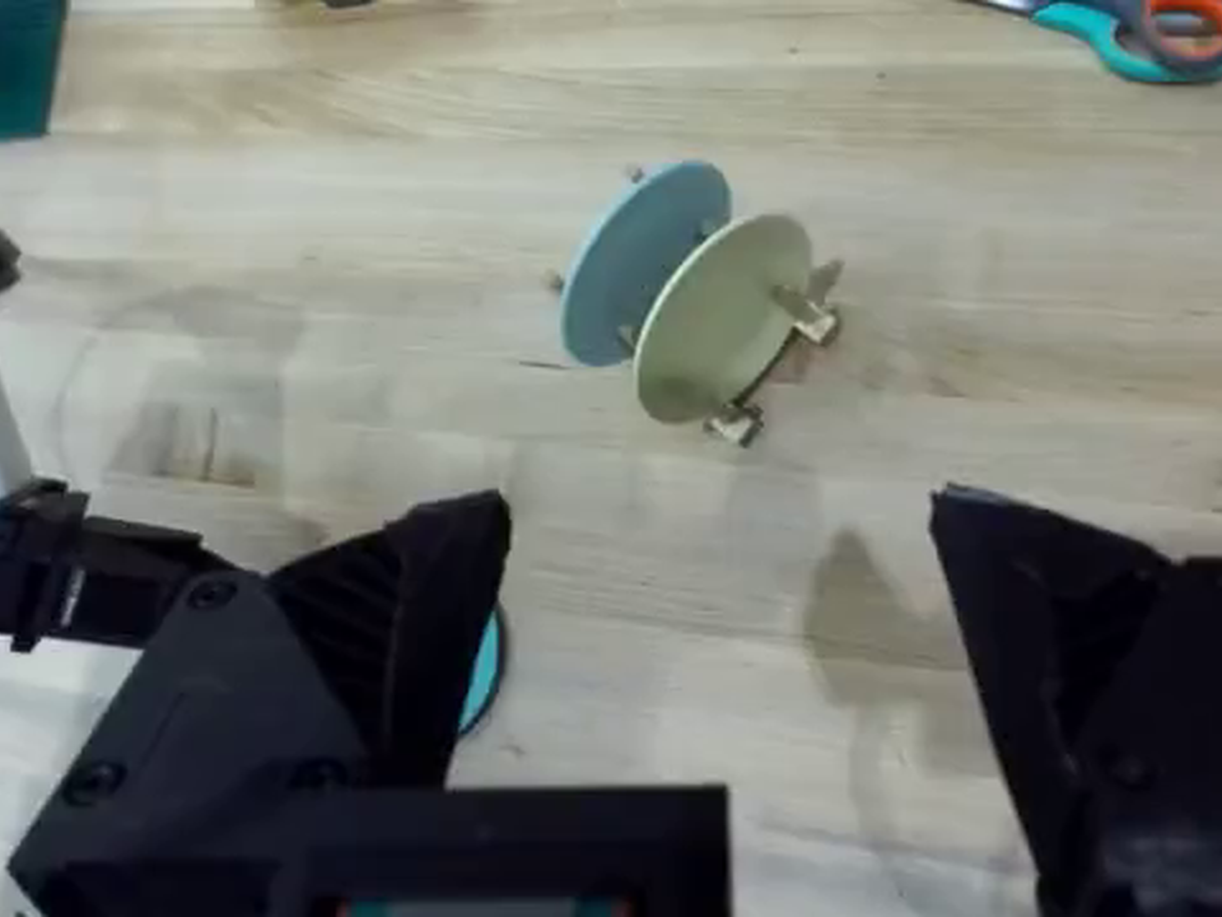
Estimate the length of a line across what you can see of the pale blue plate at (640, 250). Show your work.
True size ≈ 10.6 cm
Edges: (566, 349), (704, 163)
Apparent size = sqrt((704 - 566)^2 + (349 - 163)^2) = 232 px
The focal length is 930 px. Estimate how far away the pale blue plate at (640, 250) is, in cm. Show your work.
Distance = focal length * true size / apparent size = 930 * 10.6 / 232 = 42.5 cm
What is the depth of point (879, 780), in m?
0.454
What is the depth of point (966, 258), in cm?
48.5
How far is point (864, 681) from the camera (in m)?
0.463
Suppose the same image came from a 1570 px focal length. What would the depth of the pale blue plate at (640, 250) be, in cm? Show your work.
Distance = focal length * true size / apparent size = 1570 * 10.6 / 232 = 71.7 cm
